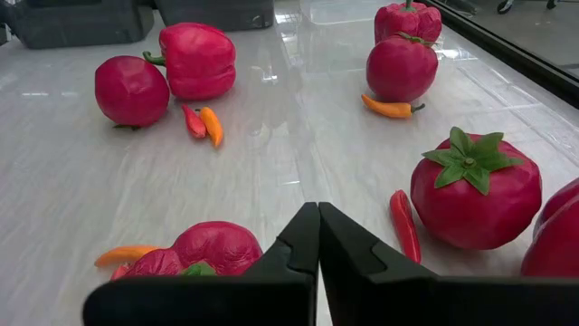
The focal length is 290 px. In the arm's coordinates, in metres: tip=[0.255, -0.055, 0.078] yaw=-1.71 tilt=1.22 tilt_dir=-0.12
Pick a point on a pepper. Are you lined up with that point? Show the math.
Pepper: at (189, 258)
Spot straight below the gripper: (316, 311)
Offset right in the image ≈ -0.049 m
Offset up in the image ≈ -0.010 m (as if seen from straight overhead; perspective puts the point's pixel above the landing spot)
Image right, in the arm's axes = (cos(yaw), sin(yaw)) = (cos(-1.71), sin(-1.71)) = (-0.139, -0.990)
Image up, in the arm's axes = (-sin(yaw), cos(yaw)) = (0.990, -0.139)
Move = offset right · image right + offset up · image up = -0.049 · (-0.139, -0.990) + (-0.010) · (0.990, -0.139) = (-0.003, 0.050) m
New position = tip + move = (0.255, -0.055) + (-0.003, 0.050) = (0.252, -0.005) m
Length of the move = √((-0.003)² + 0.050²) = 0.050 m
Lined up (within 0.02 m)? 0.050 ≥ 0.02, so no
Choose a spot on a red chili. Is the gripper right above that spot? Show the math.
Red chili: at (404, 225)
Spot straight below the gripper: (316, 311)
Offset right in the image ≈ 0.062 m
Offset up in the image ≈ 0.050 m
Image right, in the arm's axes = (cos(yaw), sin(yaw)) = (cos(-1.71), sin(-1.71)) = (-0.139, -0.990)
Image up, in the arm's axes = (-sin(yaw), cos(yaw)) = (0.990, -0.139)
Move = offset right · image right + offset up · image up = 0.062 · (-0.139, -0.990) + 0.050 · (0.990, -0.139) = (0.041, -0.068) m
New position = tip + move = (0.255, -0.055) + (0.041, -0.068) = (0.296, -0.123) m
Length of the move = √(0.041² + (-0.068)²) = 0.079 m
Lined up (within 0.02 m)? 0.079 ≥ 0.02, so no
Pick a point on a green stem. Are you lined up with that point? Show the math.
Green stem: at (469, 163)
Spot straight below the gripper: (316, 311)
Offset right in the image ≈ 0.086 m
Offset up in the image ≈ 0.050 m
Image right, in the arm's axes = (cos(yaw), sin(yaw)) = (cos(-1.71), sin(-1.71)) = (-0.139, -0.990)
Image up, in the arm's axes = (-sin(yaw), cos(yaw)) = (0.990, -0.139)
Move = offset right · image right + offset up · image up = 0.086 · (-0.139, -0.990) + 0.050 · (0.990, -0.139) = (0.038, -0.092) m
New position = tip + move = (0.255, -0.055) + (0.038, -0.092) = (0.293, -0.147) m
Length of the move = √(0.038² + (-0.092)²) = 0.100 m
Lined up (within 0.02 m)? 0.100 ≥ 0.02, so no
